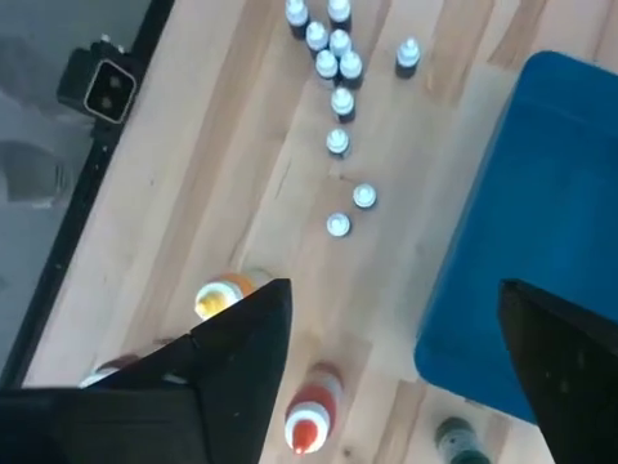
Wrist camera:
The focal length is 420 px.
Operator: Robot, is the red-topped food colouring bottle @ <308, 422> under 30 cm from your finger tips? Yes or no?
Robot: yes
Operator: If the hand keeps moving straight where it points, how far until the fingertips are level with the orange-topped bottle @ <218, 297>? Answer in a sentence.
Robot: Along where the gripper points, the separation between its tips and the orange-topped bottle @ <218, 297> is 13.7 cm.
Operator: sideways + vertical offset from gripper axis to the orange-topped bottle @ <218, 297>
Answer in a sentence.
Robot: To center the orange-topped bottle @ <218, 297> on the tool axis, the gripper moves 10.3 cm left and 7.6 cm down.
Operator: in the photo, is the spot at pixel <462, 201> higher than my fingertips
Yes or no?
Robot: Yes.
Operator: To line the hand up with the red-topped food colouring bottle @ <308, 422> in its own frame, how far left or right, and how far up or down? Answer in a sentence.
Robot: In gripper coordinates, pointing the fingers straight at the red-topped food colouring bottle @ <308, 422> calls for a shift of 4.5 cm left and 14.3 cm down.
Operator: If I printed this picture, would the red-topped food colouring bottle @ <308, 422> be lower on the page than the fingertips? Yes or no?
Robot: Yes.
